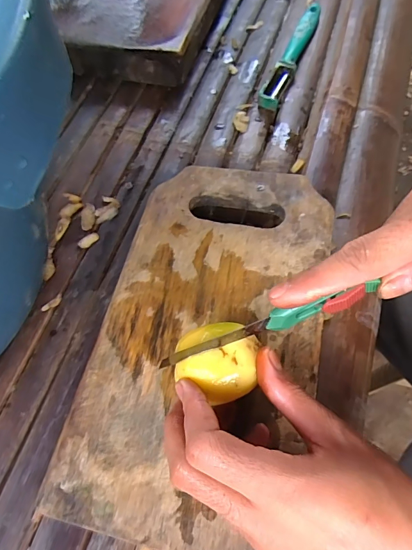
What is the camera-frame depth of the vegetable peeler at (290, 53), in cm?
40.2
